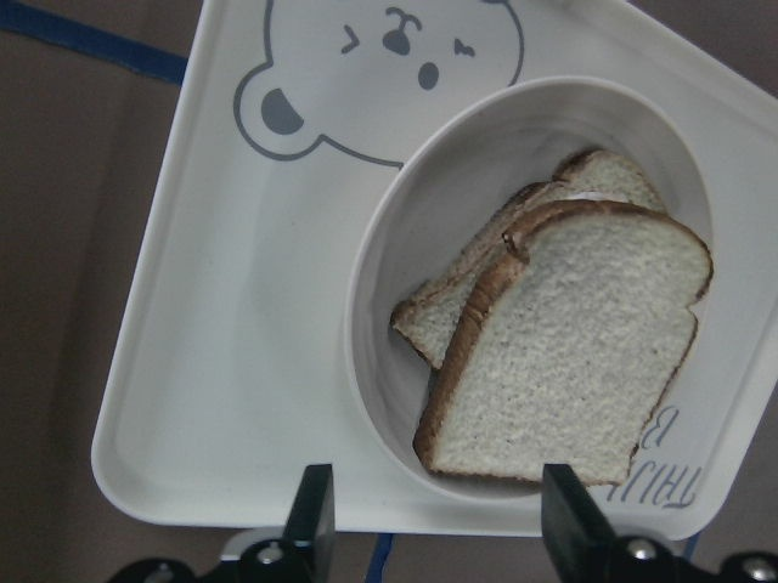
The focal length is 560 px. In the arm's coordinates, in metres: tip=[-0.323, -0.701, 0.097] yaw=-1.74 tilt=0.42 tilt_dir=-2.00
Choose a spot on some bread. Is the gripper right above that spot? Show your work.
Bread: pixel (576, 328)
Where the gripper would land: (333, 380)
Gap right in the image ≈ 0.093 m
Gap up in the image ≈ 0.024 m
Image right, in the arm's axes = (cos(yaw), sin(yaw)) = (cos(-1.74), sin(-1.74)) = (-0.168, -0.986)
Image up, in the arm's axes = (-sin(yaw), cos(yaw)) = (0.986, -0.168)
Move = gap right · image right + gap up · image up = 0.093 · (-0.168, -0.986) + 0.024 · (0.986, -0.168) = (0.008, -0.096) m
Goal = tip + move = (-0.323, -0.701) + (0.008, -0.096) = (-0.315, -0.797) m
Length of the move = √(0.008² + (-0.096)²) = 0.096 m
Lined up (within 0.02 m)? 0.096 ≥ 0.02, so no
